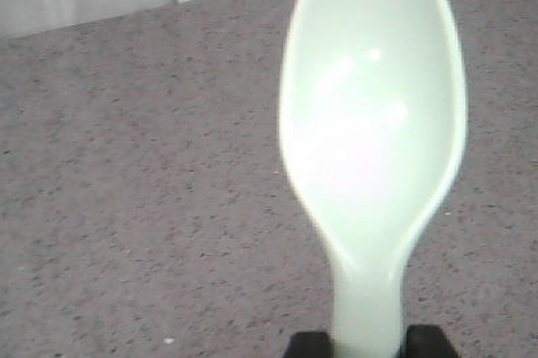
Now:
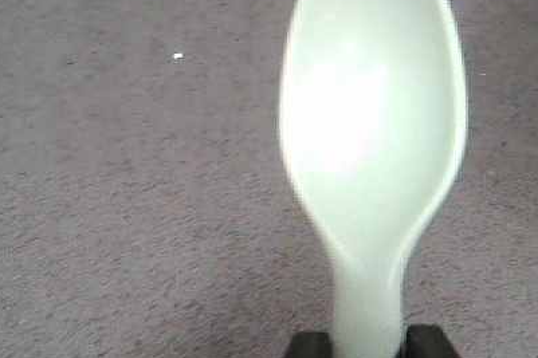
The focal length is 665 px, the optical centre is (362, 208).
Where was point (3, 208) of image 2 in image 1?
[521, 79]
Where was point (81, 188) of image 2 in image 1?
out of view
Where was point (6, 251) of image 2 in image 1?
[524, 107]
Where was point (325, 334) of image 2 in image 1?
on the gripper
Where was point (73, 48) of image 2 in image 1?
out of view
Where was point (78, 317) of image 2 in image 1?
out of view
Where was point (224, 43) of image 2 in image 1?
out of view
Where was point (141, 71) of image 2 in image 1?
out of view
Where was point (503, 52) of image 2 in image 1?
out of view
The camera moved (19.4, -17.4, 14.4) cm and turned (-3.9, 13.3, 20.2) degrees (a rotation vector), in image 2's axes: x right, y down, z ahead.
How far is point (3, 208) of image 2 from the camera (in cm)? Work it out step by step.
Match in image 1: (521, 79)
Lens distortion: small
Without the rotation = (521, 79) rotated by (3.9, -13.3, -20.2) degrees = (306, 15)
Disparity in x = 306 − 3 = 303 px
Pixels from centre = 306 − 362 = -56 px
Depth = (focal length × move right − pixels from centre × move ahead) / disparity = (665 × 19.4 − (-56) × 14.4) / 303 = (12901 − (-806.4)) / 303 = 13707.4 / 303 = 45.2 cm
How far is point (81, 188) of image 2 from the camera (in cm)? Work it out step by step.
Match in image 1: out of view, so can't triangulate
Estimated depth ≈ 47.9 cm
